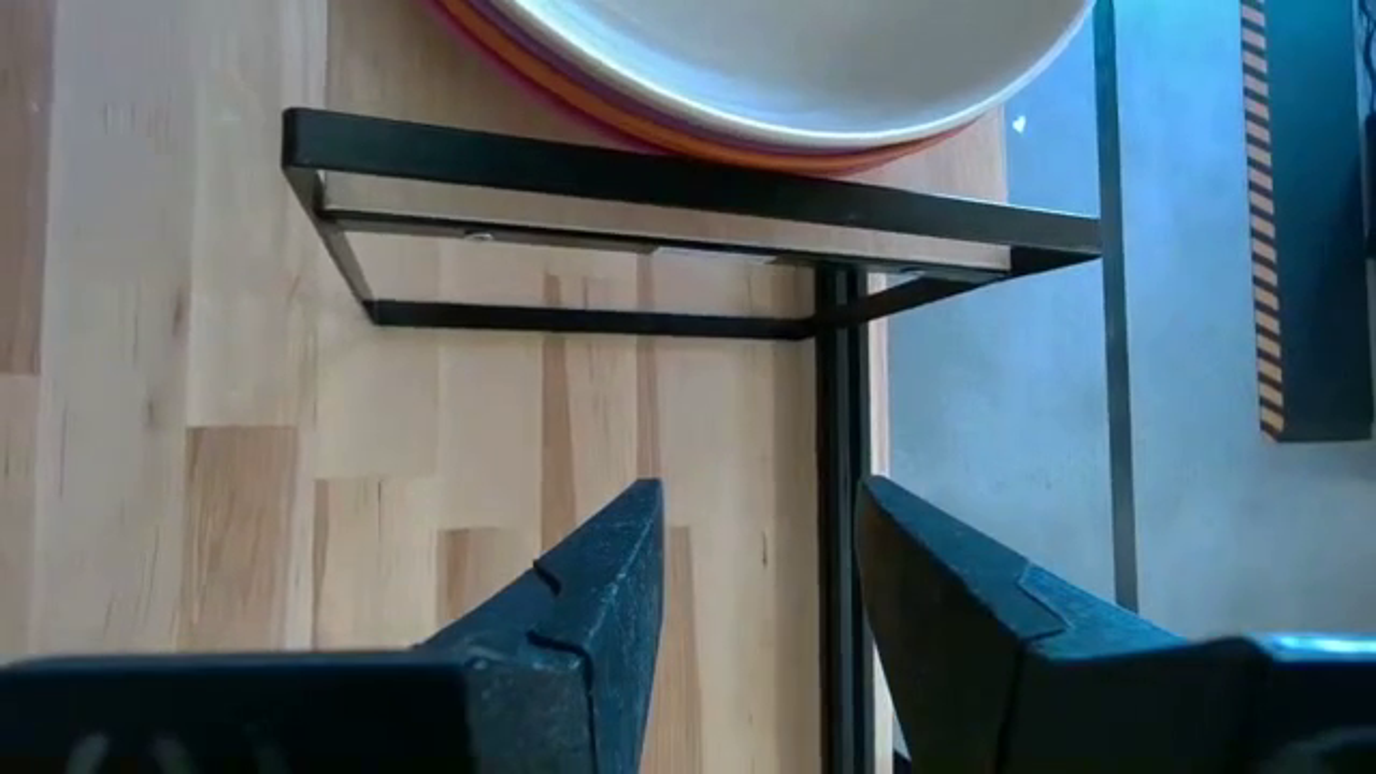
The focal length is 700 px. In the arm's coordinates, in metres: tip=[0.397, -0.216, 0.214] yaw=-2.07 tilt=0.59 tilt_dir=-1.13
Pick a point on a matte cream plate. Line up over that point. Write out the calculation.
Matte cream plate: at (790, 74)
Where the gripper would land: (546, 476)
Offset right in the image ≈ 0.026 m
Offset up in the image ≈ 0.099 m
Image right, in the arm's axes = (cos(yaw), sin(yaw)) = (cos(-2.07), sin(-2.07)) = (-0.479, -0.878)
Image up, in the arm's axes = (-sin(yaw), cos(yaw)) = (0.878, -0.479)
Move = offset right × image right + offset up × image up = 0.026 × (-0.479, -0.878) + 0.099 × (0.878, -0.479) = (0.074, -0.070) m
Target = tip + move = (0.397, -0.216) + (0.074, -0.070) = (0.471, -0.286) m
Distance to move = √(0.074² + (-0.070)²) = 0.102 m
Already lined up (within 0.02 m)? 0.102 ≥ 0.02, so no
